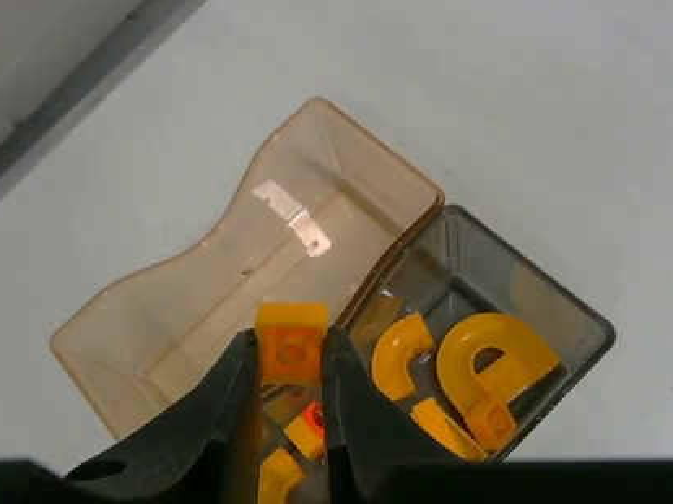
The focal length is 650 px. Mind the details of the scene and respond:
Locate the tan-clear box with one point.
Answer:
[234, 282]

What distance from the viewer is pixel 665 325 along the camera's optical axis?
0.29 m

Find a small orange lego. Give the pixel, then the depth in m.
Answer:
[291, 343], 0.138 m

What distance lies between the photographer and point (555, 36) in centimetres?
35.6

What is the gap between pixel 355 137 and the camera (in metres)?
0.28

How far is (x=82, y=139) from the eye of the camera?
390 mm

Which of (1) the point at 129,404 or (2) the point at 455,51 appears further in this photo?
(2) the point at 455,51

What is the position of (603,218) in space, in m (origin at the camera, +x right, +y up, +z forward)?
(0.128, 0.016, 0.310)

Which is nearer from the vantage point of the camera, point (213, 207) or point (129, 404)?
point (129, 404)

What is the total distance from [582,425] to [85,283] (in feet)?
0.85

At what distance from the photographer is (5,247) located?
368mm

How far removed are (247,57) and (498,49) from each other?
14.7 centimetres

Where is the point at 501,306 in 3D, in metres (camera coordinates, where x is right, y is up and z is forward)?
(0.075, -0.025, 0.293)

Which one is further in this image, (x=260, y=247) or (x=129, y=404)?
(x=260, y=247)

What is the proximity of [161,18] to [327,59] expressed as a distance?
20.2 centimetres

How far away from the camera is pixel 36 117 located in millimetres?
482

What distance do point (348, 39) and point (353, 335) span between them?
195 millimetres

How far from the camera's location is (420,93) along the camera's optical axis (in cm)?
35.8

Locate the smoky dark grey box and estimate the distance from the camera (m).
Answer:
[535,314], 0.266 m

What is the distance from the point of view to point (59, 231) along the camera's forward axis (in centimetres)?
36.5
